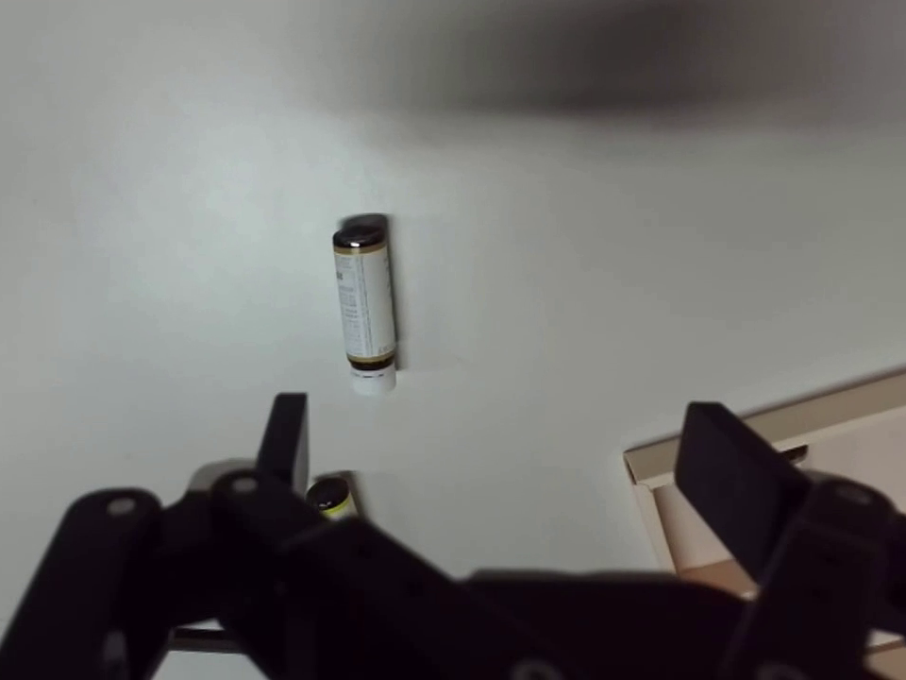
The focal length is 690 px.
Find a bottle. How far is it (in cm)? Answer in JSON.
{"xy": [361, 237], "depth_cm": 30.8}
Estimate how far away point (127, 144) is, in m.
0.314
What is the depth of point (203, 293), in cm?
34.1
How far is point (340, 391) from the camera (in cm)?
36.0
